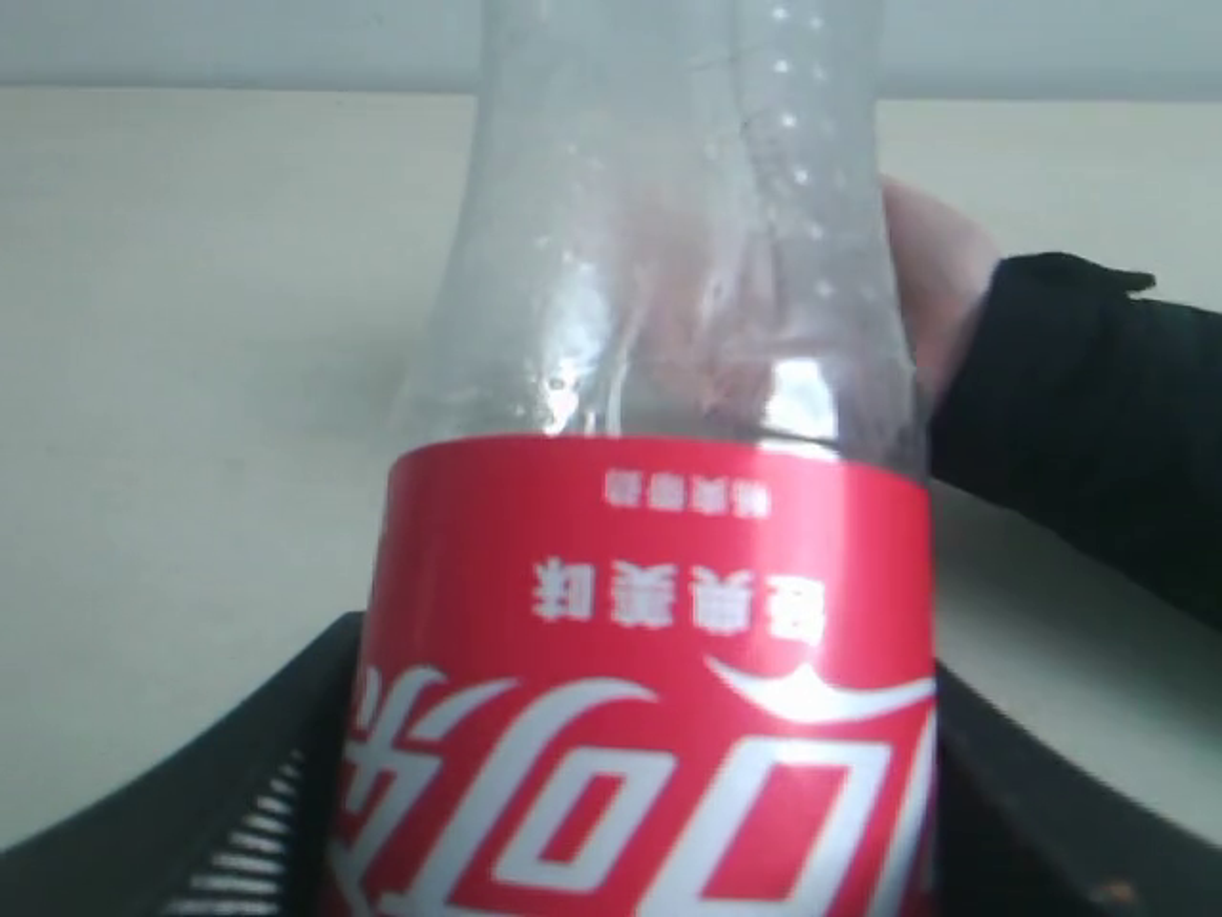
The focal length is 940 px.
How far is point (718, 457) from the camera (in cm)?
8.0
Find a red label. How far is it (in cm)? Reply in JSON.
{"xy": [646, 686], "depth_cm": 7.2}
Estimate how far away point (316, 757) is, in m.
0.091
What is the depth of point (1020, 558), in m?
0.382
